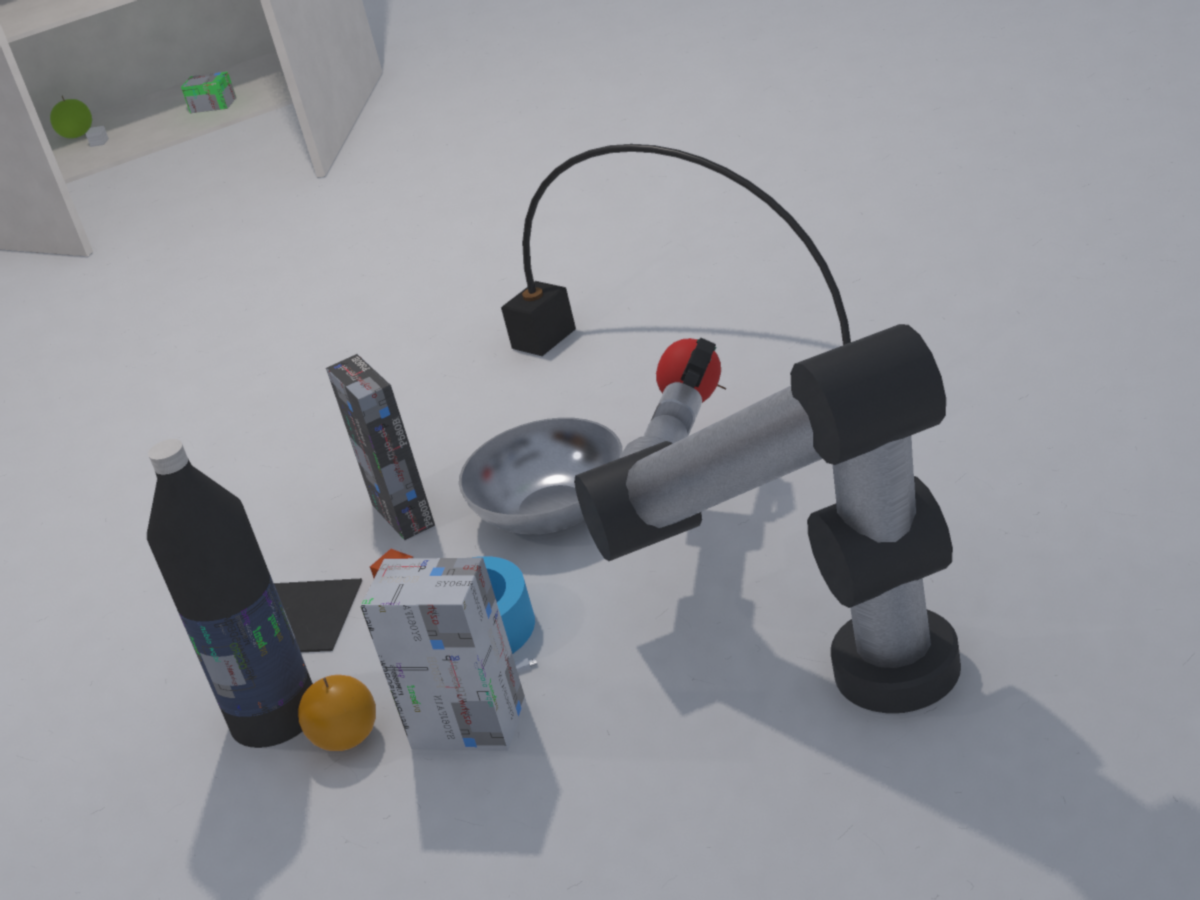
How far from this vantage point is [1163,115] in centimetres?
230.7

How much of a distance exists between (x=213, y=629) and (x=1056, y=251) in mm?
1107

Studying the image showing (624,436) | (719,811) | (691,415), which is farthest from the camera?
(624,436)

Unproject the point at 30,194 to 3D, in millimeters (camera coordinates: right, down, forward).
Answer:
(-853, -383, 2606)

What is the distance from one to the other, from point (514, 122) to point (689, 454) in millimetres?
1369

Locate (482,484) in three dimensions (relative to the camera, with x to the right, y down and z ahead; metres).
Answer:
(-0.125, 0.037, 1.856)

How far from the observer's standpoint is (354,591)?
1.79m

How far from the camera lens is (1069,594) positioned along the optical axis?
1.57 metres

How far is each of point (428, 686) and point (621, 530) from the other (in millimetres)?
219

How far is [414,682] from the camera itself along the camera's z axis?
152.3cm

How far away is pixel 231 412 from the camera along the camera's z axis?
215.2cm

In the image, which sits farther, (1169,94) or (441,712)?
(1169,94)

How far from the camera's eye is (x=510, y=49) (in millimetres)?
3002

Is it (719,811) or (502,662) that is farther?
(502,662)

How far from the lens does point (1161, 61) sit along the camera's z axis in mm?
2444

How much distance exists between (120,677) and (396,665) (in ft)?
1.27

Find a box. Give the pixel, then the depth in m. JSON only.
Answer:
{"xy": [381, 445], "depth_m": 1.786}

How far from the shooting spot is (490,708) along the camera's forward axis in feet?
4.99
